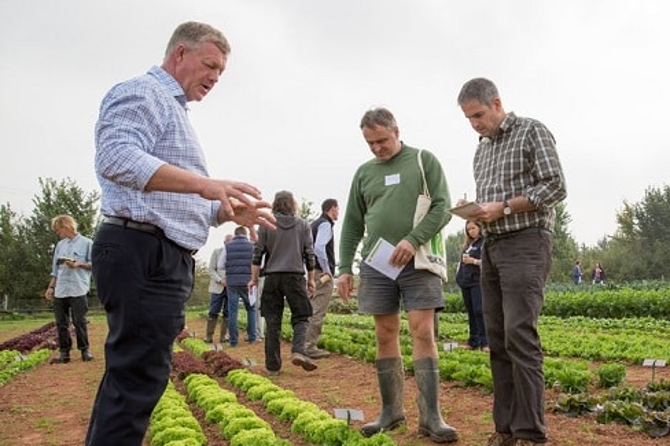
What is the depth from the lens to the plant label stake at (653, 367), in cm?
623.4
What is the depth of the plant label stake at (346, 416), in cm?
458.8
